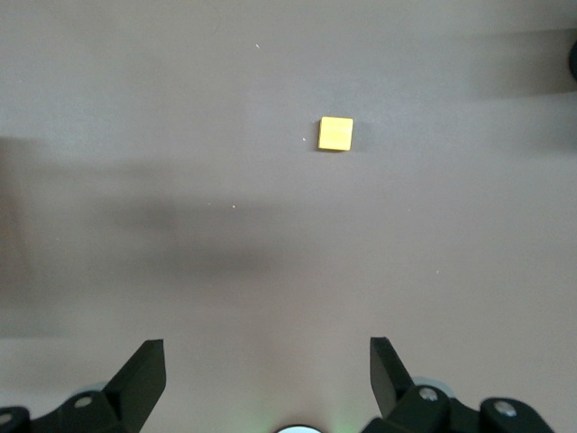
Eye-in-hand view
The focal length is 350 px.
> Where's the yellow block relative to the claw, left or right?
right
> After going 30 cm forward, am I still short of the yellow block?
yes
